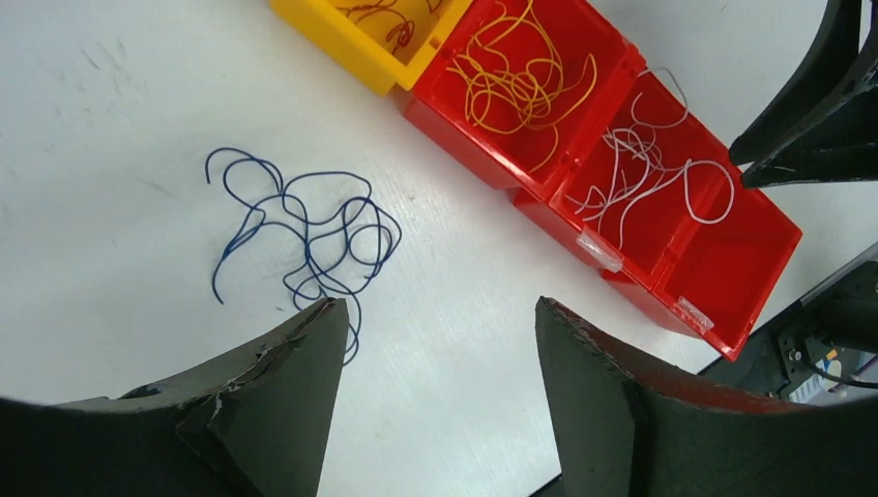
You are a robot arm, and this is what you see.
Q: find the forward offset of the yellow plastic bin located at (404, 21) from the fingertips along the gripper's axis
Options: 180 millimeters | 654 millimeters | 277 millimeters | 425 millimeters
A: 277 millimeters
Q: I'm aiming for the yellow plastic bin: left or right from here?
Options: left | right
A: left
